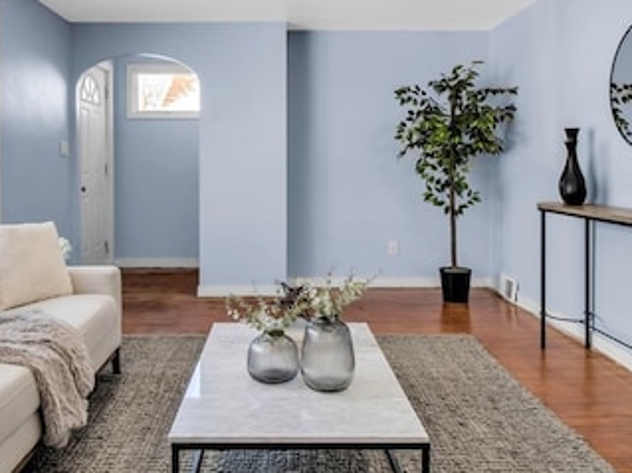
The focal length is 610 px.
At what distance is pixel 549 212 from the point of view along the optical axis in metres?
4.06

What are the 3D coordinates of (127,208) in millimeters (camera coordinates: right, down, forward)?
(-2021, -306, 6350)

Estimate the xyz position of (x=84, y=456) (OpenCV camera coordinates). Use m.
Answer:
(-0.89, 0.84, 2.35)

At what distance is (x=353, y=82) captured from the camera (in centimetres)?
539

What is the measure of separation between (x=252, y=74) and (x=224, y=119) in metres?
0.44

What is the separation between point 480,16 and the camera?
16.2ft

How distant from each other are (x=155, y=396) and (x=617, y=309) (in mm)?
2592

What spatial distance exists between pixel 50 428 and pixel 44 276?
1.00 meters

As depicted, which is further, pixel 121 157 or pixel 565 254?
pixel 121 157

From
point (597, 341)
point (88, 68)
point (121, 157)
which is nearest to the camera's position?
point (597, 341)

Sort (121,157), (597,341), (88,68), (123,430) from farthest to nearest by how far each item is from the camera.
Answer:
(121,157), (88,68), (597,341), (123,430)

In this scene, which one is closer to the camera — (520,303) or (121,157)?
(520,303)

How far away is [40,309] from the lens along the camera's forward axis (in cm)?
272

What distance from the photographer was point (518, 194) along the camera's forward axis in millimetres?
4980

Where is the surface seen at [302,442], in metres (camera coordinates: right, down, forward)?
(-0.05, 0.58, 1.80)

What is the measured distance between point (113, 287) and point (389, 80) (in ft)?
10.7

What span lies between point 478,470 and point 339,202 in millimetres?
3379

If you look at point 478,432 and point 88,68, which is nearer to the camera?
point 478,432

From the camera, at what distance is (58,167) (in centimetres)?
461

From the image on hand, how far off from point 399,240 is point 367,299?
78cm

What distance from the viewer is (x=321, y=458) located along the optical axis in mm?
2407

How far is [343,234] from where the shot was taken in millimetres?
5537

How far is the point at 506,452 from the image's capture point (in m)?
2.50
